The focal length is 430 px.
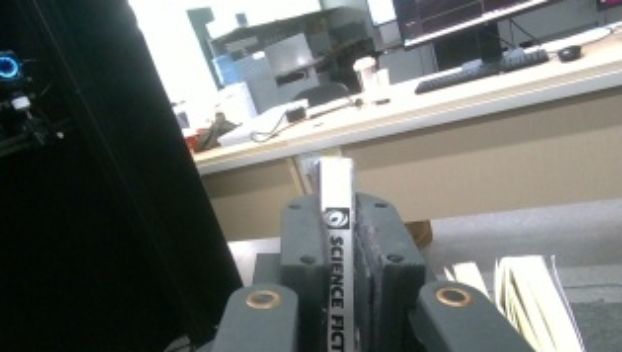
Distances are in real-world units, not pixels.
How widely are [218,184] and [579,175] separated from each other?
131.2cm

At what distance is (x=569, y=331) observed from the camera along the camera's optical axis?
0.557 feet

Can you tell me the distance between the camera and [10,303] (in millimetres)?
1142

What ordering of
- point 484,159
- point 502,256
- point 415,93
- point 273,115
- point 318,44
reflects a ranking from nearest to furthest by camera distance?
point 484,159
point 415,93
point 502,256
point 273,115
point 318,44

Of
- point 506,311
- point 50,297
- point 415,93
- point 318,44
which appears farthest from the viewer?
point 318,44

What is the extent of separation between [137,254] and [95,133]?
0.463m

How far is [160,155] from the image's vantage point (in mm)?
1393

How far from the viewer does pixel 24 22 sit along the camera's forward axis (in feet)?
4.065

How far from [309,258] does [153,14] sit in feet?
15.733

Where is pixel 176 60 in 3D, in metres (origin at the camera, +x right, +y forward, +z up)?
(-1.412, 4.532, 1.208)

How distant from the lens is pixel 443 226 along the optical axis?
2.170 metres

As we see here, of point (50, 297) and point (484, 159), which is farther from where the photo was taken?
point (484, 159)

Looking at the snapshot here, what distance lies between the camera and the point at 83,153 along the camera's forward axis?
1.377 metres

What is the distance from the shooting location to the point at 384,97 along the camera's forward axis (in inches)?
67.37

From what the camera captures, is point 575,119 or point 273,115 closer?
point 575,119

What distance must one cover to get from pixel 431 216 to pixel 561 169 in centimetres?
43.3

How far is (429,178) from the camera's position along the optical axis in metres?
1.502

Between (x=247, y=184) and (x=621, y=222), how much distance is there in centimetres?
152.3

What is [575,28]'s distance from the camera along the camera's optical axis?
5.678ft

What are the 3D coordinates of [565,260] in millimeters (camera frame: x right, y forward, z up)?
(972, 1650, -323)

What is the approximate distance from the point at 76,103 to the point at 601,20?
1871 millimetres

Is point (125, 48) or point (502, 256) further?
point (502, 256)

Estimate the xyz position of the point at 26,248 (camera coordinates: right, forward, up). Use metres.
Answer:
(-0.823, 1.197, -0.209)
